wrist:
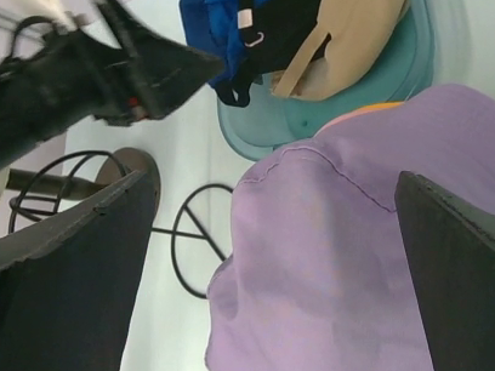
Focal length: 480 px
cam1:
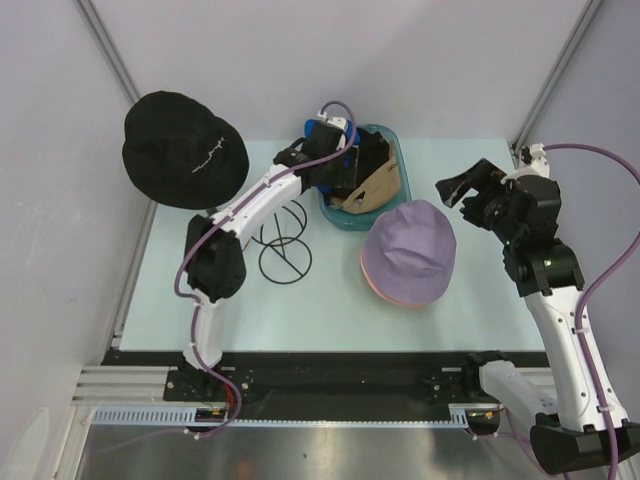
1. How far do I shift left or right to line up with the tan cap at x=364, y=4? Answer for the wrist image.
right: 86 millimeters
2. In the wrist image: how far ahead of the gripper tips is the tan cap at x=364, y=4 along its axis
about 291 millimeters
